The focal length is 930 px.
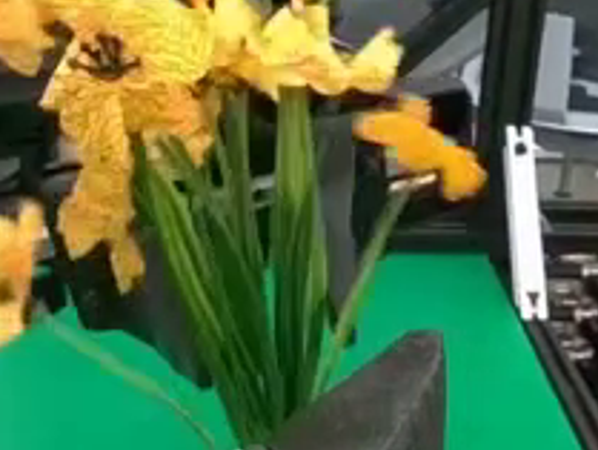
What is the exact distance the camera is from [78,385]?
0.57 m

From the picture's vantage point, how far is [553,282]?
2.451 feet

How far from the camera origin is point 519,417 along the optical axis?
53.9cm

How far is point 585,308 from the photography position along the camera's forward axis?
0.75 m

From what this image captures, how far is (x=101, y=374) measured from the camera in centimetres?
58.3

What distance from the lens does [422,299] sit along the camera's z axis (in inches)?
26.32

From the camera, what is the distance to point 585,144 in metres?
1.98

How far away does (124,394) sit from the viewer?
565 mm

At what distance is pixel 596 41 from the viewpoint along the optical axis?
1897 millimetres
